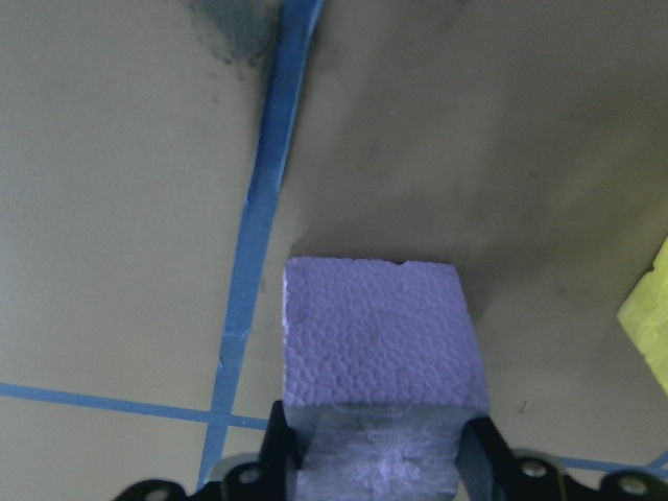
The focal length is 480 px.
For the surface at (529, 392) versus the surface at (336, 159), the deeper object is the surface at (529, 392).
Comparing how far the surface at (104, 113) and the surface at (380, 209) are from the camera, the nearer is the surface at (104, 113).
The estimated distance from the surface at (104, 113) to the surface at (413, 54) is 84 millimetres.
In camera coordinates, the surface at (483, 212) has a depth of 155 millimetres.
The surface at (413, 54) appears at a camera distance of 123 millimetres.
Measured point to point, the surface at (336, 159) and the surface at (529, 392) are 149 millimetres apart.
